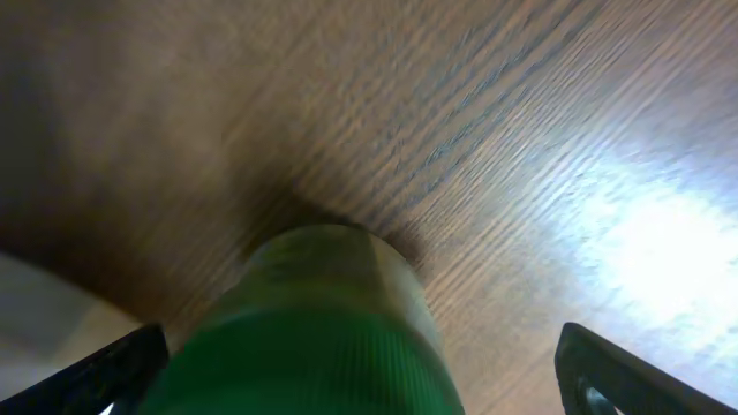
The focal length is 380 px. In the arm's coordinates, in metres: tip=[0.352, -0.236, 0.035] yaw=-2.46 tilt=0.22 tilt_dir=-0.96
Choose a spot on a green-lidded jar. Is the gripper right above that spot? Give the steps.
Green-lidded jar: at (311, 334)
Where the gripper would land: (363, 278)
Gap right in the picture ≈ -0.008 m
Gap up in the picture ≈ 0.020 m, ignoring height (the point only appears below the landing spot because of the viewpoint)
Picture right, in the arm's axes = (cos(yaw), sin(yaw)) = (cos(-2.46), sin(-2.46)) = (-0.777, -0.630)
Picture up, in the arm's axes = (-sin(yaw), cos(yaw)) = (0.630, -0.777)
Move = gap right · picture right + gap up · picture up = -0.008 · (-0.777, -0.630) + 0.020 · (0.630, -0.777) = (0.019, -0.010) m
Goal = tip + move = (0.352, -0.236) + (0.019, -0.010) = (0.371, -0.246) m
Distance to move = √(0.019² + (-0.010)²) = 0.021 m
Lined up (within 0.02 m)? 0.021 ≥ 0.02, so no
